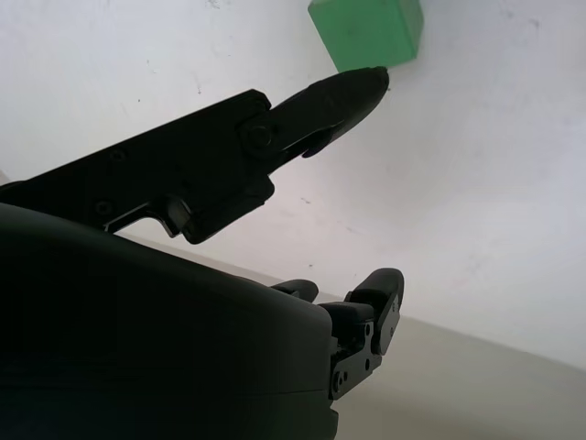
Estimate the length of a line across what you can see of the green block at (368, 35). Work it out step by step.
Real span ≈ 5.9 cm
Edges: (320, 35), (419, 35)
Span in pixels = 419 − 320 = 99 px
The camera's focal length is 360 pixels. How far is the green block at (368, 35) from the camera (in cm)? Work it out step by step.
Distance from the camera = focal length × real span ÷ span in pixels = 360 × 5.9 ÷ 99 = 21.5 cm
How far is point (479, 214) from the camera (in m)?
0.367
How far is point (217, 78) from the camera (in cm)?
32.2
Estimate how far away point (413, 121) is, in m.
0.298
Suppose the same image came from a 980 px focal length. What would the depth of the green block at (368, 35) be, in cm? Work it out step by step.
Distance from the camera = focal length × real span ÷ span in pixels = 980 × 5.9 ÷ 99 = 58.4 cm
